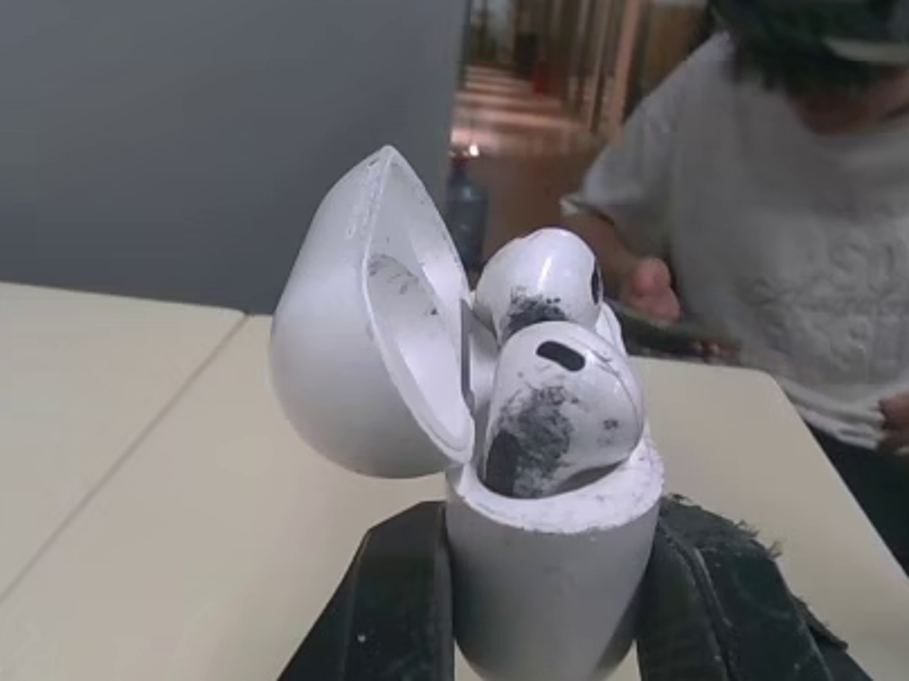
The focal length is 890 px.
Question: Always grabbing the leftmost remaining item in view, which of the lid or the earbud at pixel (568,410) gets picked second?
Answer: the earbud

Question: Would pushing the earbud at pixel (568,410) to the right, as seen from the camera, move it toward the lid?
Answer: no

